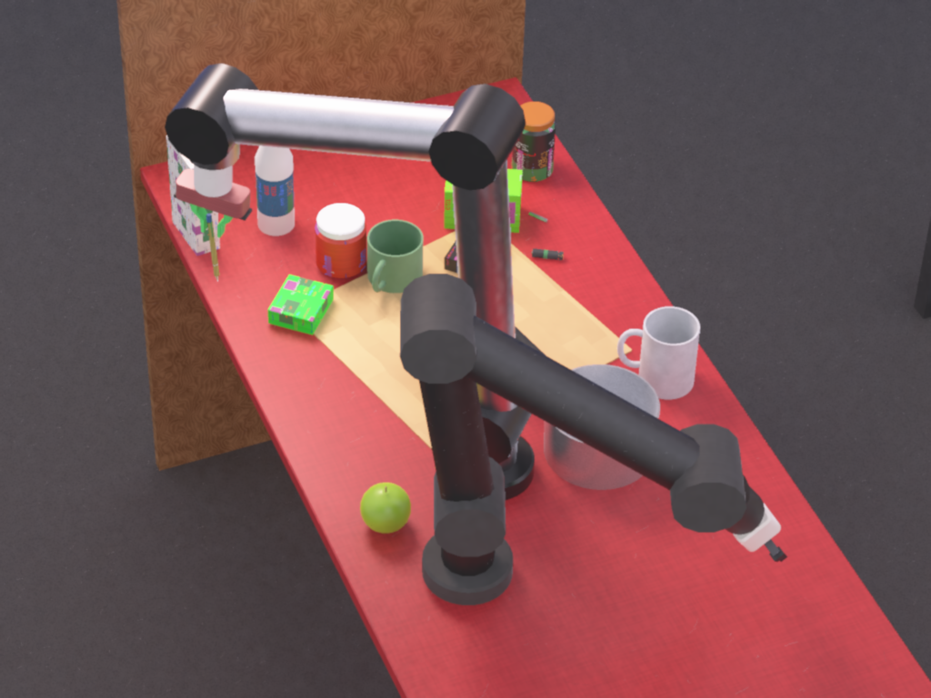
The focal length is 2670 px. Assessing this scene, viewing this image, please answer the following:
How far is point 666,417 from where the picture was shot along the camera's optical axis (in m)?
4.04

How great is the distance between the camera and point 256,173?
4.25 metres

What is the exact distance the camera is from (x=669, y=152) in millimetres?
5632

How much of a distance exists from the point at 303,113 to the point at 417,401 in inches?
24.55

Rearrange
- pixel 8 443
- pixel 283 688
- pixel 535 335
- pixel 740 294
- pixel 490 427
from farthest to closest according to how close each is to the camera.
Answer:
pixel 740 294
pixel 8 443
pixel 283 688
pixel 535 335
pixel 490 427

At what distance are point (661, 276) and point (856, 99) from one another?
73.6 centimetres

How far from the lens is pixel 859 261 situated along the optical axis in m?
5.39

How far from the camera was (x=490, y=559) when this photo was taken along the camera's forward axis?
3.76 metres

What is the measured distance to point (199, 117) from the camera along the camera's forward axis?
11.896ft

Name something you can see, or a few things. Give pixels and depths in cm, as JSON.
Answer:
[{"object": "mug", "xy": [394, 255], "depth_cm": 417.0}, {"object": "pen", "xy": [213, 245], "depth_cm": 385.0}]

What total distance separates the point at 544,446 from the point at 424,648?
418mm

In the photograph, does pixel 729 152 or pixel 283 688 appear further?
pixel 729 152

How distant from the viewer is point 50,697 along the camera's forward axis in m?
4.55

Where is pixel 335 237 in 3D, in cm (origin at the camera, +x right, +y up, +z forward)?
(-20.3, 17.5, 418.7)

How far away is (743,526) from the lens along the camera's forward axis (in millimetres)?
3629

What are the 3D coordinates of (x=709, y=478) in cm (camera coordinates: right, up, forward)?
(31.8, -16.9, 347.8)

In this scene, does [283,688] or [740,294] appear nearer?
[283,688]

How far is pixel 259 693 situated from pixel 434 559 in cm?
89.2
